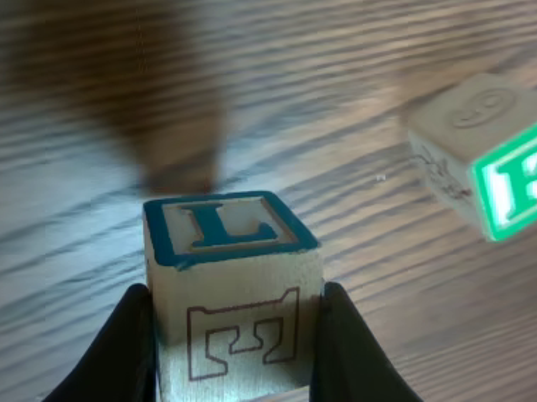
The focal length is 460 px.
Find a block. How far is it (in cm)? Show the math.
Position in the image: (231, 248)
Opposite edges: (153, 303), (320, 289)
Size in pixels = sqrt((320 - 153)^2 + (303 - 289)^2) = 168 px
Real size ≈ 3.0 cm
Depth = focal length * real size / size in pixels = 460 * 3.0 / 168 = 8.2 cm
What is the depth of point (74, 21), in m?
0.104
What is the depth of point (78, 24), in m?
0.104
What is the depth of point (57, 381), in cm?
14.7
